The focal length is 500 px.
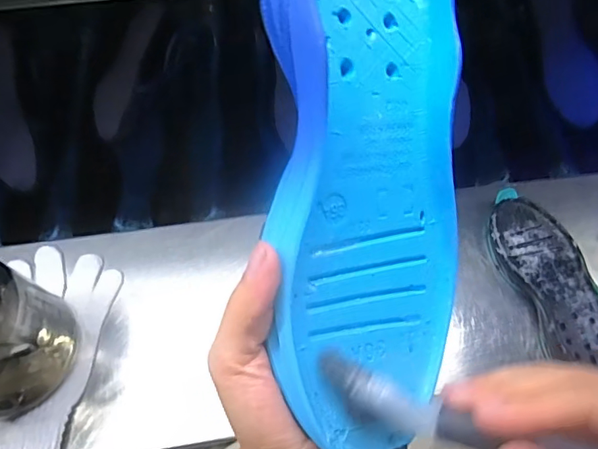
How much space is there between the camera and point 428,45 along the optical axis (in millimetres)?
217

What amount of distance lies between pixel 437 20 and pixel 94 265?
473mm

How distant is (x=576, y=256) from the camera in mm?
509

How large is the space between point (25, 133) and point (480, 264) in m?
0.591

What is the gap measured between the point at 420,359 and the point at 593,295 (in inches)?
13.91

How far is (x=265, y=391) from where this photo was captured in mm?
203

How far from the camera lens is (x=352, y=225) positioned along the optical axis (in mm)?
220

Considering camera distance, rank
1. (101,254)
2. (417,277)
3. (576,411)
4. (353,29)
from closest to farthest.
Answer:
(576,411) < (353,29) < (417,277) < (101,254)

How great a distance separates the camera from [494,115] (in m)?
0.667

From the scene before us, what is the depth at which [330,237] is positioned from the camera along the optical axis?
0.706 feet

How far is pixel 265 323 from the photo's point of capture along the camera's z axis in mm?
204

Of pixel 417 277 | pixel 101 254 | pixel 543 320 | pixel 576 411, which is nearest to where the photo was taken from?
pixel 576 411

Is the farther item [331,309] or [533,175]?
[533,175]

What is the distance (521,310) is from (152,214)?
454 mm

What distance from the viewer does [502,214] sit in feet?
1.764

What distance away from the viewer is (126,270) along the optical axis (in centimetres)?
57.0

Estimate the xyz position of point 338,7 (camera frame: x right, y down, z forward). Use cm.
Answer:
(1.7, -8.8, 20.0)

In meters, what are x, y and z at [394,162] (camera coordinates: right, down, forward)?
(0.044, -0.028, 0.223)

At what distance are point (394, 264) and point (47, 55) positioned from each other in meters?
0.696

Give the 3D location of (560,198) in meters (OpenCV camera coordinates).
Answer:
(0.308, -0.031, 0.558)

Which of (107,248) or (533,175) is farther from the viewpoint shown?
(533,175)

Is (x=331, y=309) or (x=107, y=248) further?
(x=107, y=248)

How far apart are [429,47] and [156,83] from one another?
50.3 centimetres
